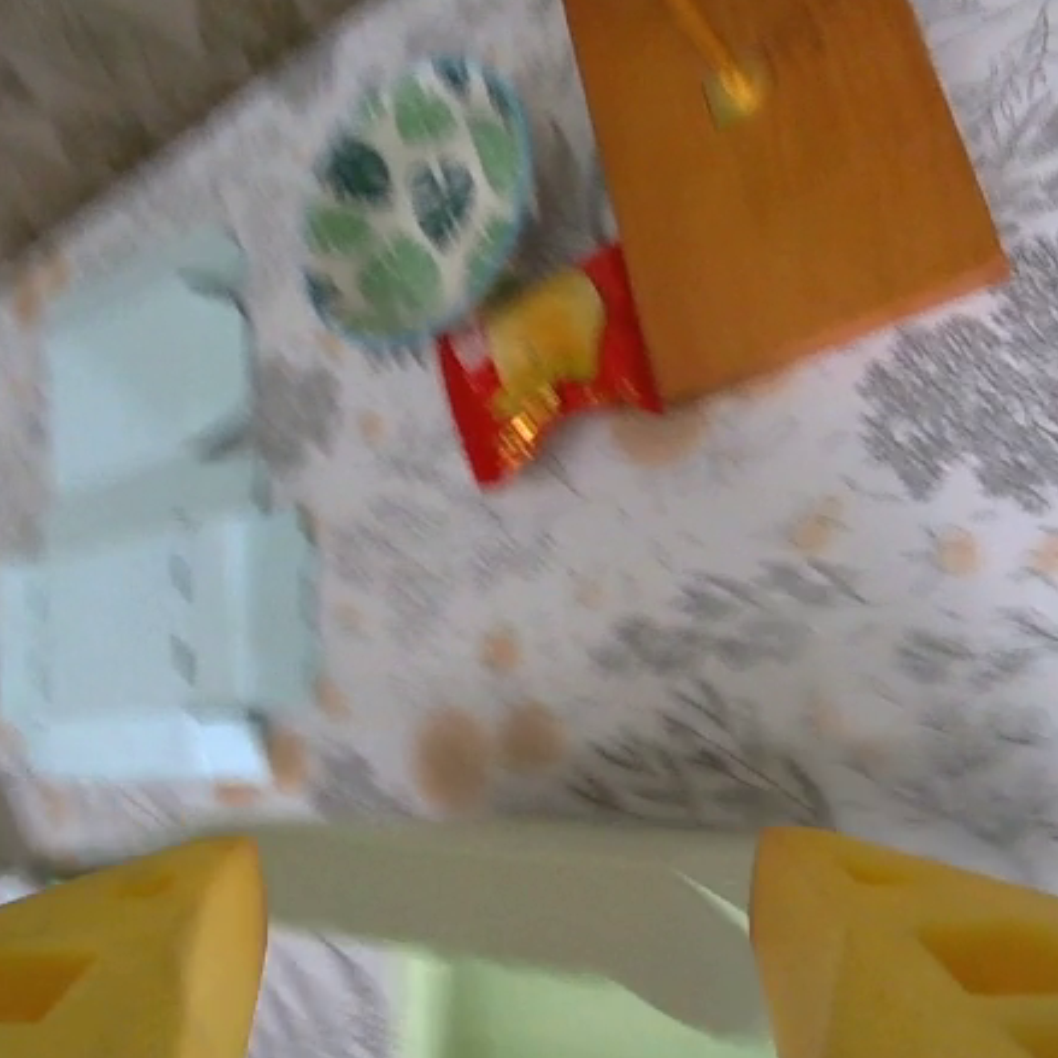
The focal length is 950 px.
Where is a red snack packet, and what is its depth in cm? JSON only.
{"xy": [555, 350], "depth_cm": 37.0}
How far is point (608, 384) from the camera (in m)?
0.348
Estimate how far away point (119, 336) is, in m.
0.564
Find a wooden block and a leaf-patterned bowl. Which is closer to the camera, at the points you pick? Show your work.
Wooden block: pixel (791, 227), depth: about 32.5 cm
Leaf-patterned bowl: pixel (418, 210), depth: about 43.8 cm
Comparison: 32.5 < 43.8
Closer to the camera: wooden block
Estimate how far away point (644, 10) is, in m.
0.372
